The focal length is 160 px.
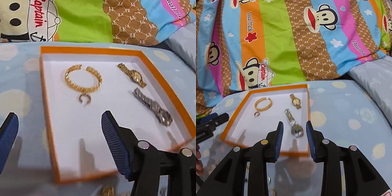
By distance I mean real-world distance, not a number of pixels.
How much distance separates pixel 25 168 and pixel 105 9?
16.11 inches

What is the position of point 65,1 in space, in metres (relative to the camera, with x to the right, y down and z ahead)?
(-0.069, -0.229, 0.324)

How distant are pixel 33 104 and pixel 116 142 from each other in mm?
142

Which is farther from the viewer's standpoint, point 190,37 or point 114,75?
point 190,37

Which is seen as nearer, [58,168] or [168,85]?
[58,168]

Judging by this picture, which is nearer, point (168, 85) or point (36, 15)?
point (168, 85)

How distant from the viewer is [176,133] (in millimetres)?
236

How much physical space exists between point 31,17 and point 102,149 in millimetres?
306

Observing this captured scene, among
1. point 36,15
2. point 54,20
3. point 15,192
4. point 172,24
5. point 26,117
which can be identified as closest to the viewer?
point 15,192

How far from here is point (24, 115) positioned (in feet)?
0.60

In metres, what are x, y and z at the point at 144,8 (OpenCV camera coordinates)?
(0.161, -0.264, 0.429)

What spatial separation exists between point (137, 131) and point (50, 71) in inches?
6.45

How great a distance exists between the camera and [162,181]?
177 mm

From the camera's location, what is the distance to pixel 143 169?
69mm

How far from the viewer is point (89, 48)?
274 mm

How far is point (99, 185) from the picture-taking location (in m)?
0.16

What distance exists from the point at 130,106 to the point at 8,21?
289 mm

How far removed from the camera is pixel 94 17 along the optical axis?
365 millimetres

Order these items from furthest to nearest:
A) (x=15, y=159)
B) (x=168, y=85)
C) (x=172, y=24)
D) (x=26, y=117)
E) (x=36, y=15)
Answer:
(x=172, y=24) → (x=36, y=15) → (x=168, y=85) → (x=26, y=117) → (x=15, y=159)

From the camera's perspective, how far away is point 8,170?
13.7 cm

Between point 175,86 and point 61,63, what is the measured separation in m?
0.25

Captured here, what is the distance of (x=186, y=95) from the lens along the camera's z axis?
314 mm

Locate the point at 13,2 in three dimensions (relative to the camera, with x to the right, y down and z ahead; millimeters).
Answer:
(-172, -201, 260)
